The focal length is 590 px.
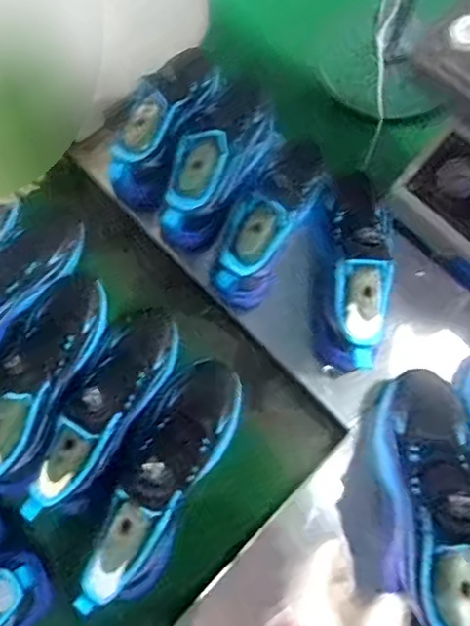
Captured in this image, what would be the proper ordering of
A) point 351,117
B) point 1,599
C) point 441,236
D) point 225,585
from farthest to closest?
1. point 351,117
2. point 441,236
3. point 225,585
4. point 1,599

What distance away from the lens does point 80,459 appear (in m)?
0.627

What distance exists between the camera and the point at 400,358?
77.2 centimetres

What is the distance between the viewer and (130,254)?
2.635 ft

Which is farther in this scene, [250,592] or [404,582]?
[250,592]

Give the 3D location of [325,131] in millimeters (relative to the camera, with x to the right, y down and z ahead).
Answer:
(272, -557, 1777)

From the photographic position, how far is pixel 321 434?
0.748 m

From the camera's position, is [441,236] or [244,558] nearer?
[244,558]

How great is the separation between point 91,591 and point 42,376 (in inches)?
8.72

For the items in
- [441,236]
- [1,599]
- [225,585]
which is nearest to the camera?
[1,599]

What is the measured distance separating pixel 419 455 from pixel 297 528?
17.0cm

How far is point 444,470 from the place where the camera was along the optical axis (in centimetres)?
65.4

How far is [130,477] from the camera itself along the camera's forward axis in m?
0.647

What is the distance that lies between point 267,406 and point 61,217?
366 mm

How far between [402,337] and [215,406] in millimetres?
252

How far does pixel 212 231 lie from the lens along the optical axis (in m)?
0.765

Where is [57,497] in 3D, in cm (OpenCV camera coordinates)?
(-18.7, 19.0, 62.2)

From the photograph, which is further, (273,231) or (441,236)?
(441,236)

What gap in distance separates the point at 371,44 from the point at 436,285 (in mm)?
1011

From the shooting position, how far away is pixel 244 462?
764mm

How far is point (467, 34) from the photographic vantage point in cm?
58.5

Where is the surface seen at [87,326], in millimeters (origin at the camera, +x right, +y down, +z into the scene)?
(-186, 15, 728)

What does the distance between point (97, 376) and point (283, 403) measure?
0.232 metres
